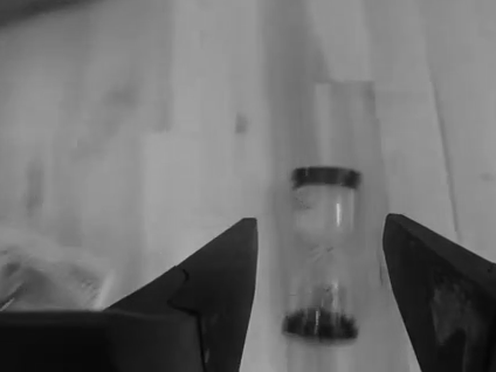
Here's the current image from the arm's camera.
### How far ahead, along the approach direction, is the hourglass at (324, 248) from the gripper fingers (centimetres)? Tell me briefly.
About 12.6 centimetres, forward only.

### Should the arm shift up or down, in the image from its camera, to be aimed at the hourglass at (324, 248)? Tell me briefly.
Down in the wrist-cam view.

